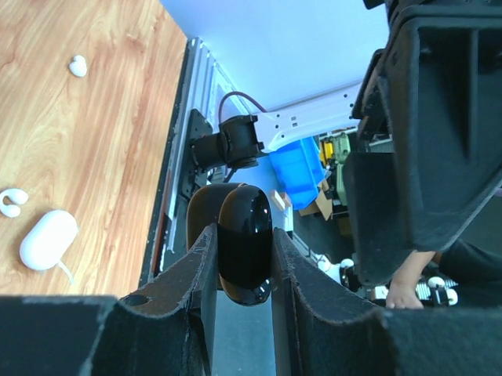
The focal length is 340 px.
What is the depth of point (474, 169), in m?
0.113
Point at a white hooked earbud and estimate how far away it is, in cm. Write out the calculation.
Location: (17, 196)
Edges: (4, 214), (17, 189)
Size in the image = sqrt((17 - 4)^2 + (214 - 189)^2) = 28 px
Real size ≈ 2.6 cm
Distance from the camera = focal length * real size / size in the image = 340 * 2.6 / 28 = 31.6 cm
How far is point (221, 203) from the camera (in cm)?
15.7
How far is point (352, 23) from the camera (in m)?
0.743
